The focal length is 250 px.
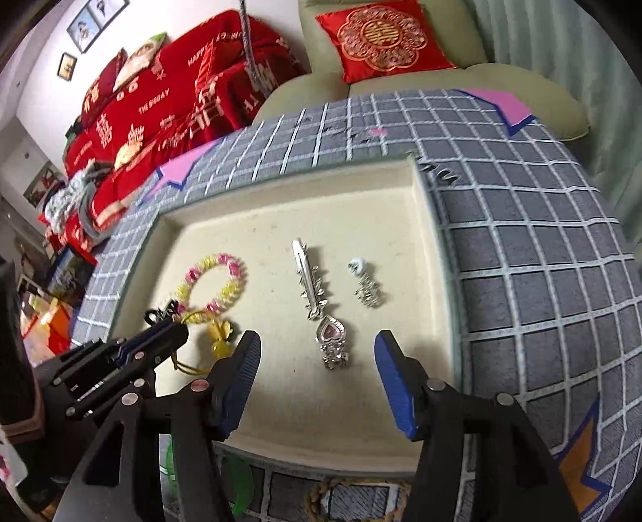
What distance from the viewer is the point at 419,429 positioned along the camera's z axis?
0.060 meters

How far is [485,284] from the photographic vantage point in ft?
0.466

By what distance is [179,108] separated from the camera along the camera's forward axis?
114.6 centimetres

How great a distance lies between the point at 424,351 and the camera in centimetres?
13.2

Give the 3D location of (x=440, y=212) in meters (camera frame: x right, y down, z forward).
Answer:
(0.096, -0.040, 0.183)

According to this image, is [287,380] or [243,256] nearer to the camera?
[287,380]

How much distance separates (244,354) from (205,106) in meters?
0.896

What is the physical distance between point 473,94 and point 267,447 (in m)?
0.498

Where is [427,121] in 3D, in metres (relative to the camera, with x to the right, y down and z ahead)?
(0.134, -0.176, 0.260)

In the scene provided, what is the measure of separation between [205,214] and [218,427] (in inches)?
9.60

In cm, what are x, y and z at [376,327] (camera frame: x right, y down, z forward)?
(3.4, 4.1, 14.9)

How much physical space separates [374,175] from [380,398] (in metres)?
0.167

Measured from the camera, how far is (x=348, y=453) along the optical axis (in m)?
0.111

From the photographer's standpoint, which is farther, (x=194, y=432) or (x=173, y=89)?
(x=173, y=89)

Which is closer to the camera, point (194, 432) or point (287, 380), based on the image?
point (194, 432)

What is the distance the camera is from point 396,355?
0.093 meters

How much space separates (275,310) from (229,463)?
4.71 inches

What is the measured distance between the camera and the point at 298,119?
0.354 m

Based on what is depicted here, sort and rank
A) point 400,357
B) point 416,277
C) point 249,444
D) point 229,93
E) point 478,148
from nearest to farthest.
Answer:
point 400,357
point 249,444
point 416,277
point 478,148
point 229,93

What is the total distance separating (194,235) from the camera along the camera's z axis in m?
0.261

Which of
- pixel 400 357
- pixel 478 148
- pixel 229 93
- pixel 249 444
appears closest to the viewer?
pixel 400 357

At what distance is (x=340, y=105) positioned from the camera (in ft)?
1.121

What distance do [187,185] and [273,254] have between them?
258 mm
